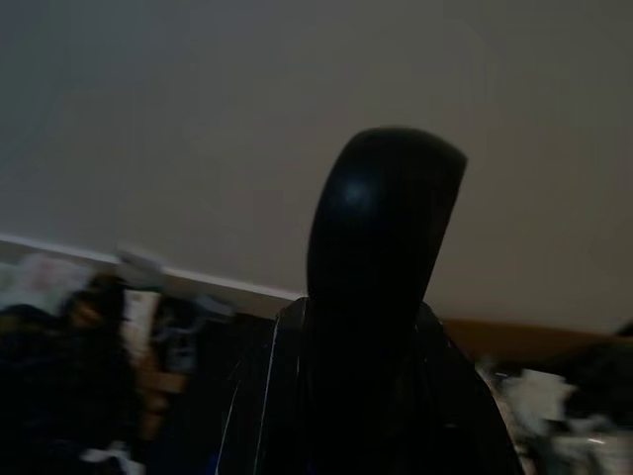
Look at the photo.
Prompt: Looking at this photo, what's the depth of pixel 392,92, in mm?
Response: 420 millimetres from the camera.

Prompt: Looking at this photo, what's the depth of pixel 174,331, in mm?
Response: 713 millimetres from the camera.

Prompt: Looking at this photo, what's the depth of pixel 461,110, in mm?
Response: 422 millimetres from the camera.

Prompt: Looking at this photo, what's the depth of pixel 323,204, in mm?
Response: 69 millimetres from the camera.

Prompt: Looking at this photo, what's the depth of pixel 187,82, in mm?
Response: 452 millimetres from the camera.

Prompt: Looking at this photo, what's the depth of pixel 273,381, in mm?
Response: 66 millimetres from the camera.

